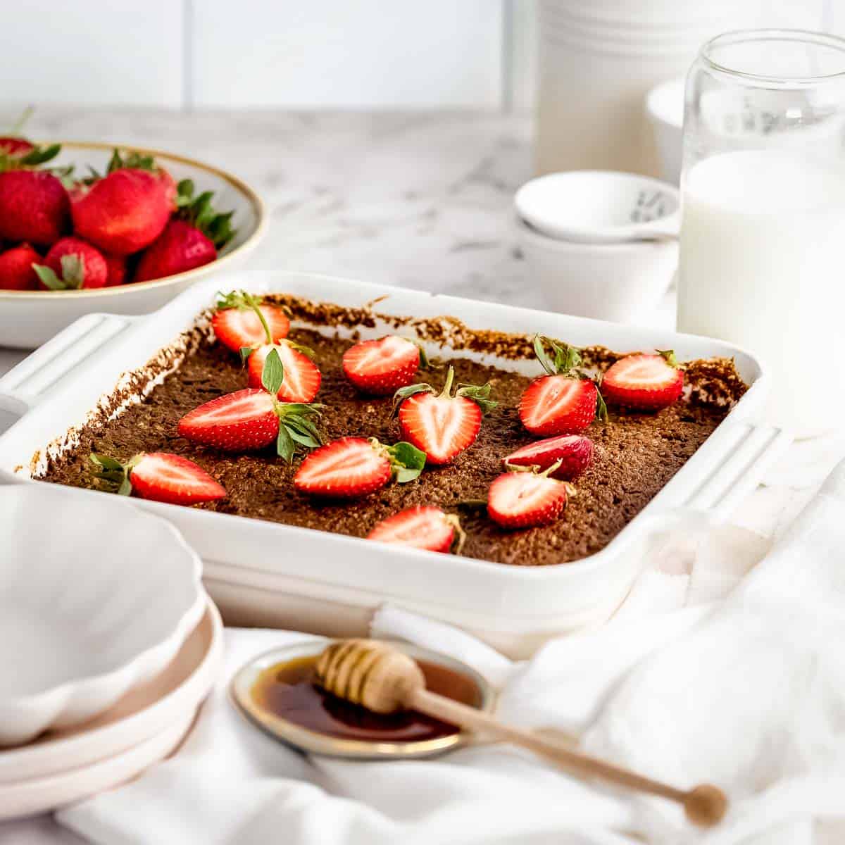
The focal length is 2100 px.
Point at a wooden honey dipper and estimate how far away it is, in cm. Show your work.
Pixel: (406, 690)
Endpoints: (322, 656), (721, 815)
Size in the image = √((721 − 322)² + (815 − 656)²) = 430 px
True size ≈ 14.8 cm
Depth = focal length × true size ÷ size in the image = 2100 × 14.8 ÷ 430 = 72.3 cm
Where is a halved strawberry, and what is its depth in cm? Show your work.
Pixel: (254, 419)
Endpoints: (178, 426), (318, 414)
Size in the image = √((318 − 178)² + (426 − 414)²) = 141 px
True size ≈ 5.8 cm
Depth = focal length × true size ÷ size in the image = 2100 × 5.8 ÷ 141 = 86.4 cm
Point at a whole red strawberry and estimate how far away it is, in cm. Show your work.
Pixel: (123, 204)
Endpoints: (81, 235), (169, 174)
Size in the image = √((169 − 81)² + (235 − 174)²) = 107 px
True size ≈ 5.2 cm
Depth = focal length × true size ÷ size in the image = 2100 × 5.2 ÷ 107 = 102.1 cm
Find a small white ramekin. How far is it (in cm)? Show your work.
Pixel: (598, 274)
Endpoints: (525, 262), (667, 284)
Size in the image = √((667 − 525)² + (284 − 262)²) = 144 px
True size ≈ 7.0 cm
Depth = focal length × true size ÷ size in the image = 2100 × 7.0 ÷ 144 = 102.1 cm
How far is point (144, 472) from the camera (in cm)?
82.2
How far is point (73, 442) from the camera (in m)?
0.865
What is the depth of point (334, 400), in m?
0.912
